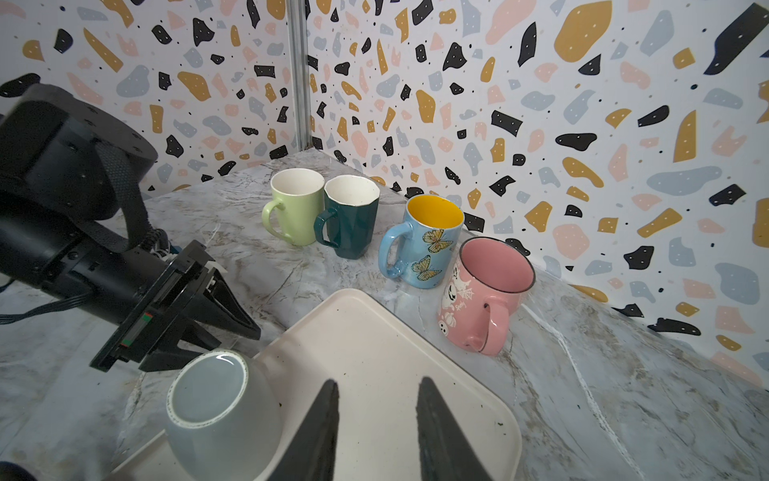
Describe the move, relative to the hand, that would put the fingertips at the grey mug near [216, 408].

11.2cm to the left; 9.8cm down; 5.9cm forward

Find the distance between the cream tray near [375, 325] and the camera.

36.7cm

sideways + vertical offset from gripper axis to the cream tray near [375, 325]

0.1cm to the left; 17.7cm down

